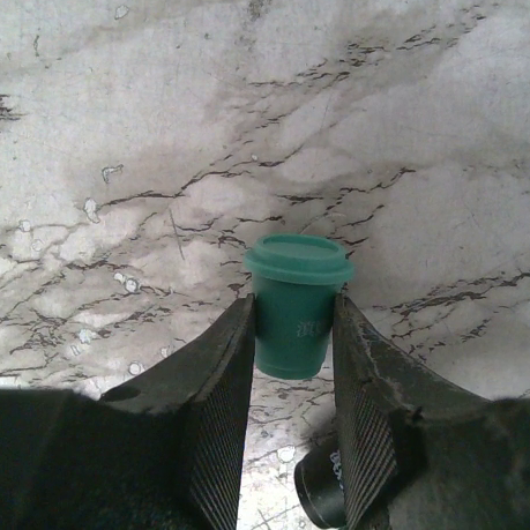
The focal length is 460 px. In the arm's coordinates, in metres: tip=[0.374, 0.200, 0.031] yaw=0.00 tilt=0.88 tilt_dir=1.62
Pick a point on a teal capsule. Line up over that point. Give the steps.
Teal capsule: pixel (296, 299)
Spot straight below the gripper: (283, 310)
Gap right in the image ≈ 0.006 m
Gap up in the image ≈ 0.005 m
Image right, in the arm's axes = (cos(yaw), sin(yaw)) = (cos(0.00), sin(0.00)) = (1.000, 0.000)
Image up, in the arm's axes = (-sin(yaw), cos(yaw)) = (0.000, 1.000)
Move = gap right · image right + gap up · image up = 0.006 · (1.000, 0.000) + 0.005 · (0.000, 1.000) = (0.006, 0.005) m
Goal = tip + move = (0.374, 0.200) + (0.006, 0.005) = (0.380, 0.205) m
Distance to move = √(0.006² + 0.005²) = 0.008 m
Lined up already (within 0.02 m)? 0.008 < 0.02, so yes
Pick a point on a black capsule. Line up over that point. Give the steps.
Black capsule: pixel (319, 499)
Spot straight below the gripper: (283, 310)
Gap right in the image ≈ 0.012 m
Gap up in the image ≈ -0.063 m
Image right, in the arm's axes = (cos(yaw), sin(yaw)) = (cos(0.00), sin(0.00)) = (1.000, 0.000)
Image up, in the arm's axes = (-sin(yaw), cos(yaw)) = (0.000, 1.000)
Move = gap right · image right + gap up · image up = 0.012 · (1.000, 0.000) + (-0.063) · (0.000, 1.000) = (0.012, -0.063) m
Goal = tip + move = (0.374, 0.200) + (0.012, -0.063) = (0.386, 0.137) m
Distance to move = √(0.012² + (-0.063)²) = 0.064 m
Lined up already (within 0.02 m)? 0.064 ≥ 0.02, so no
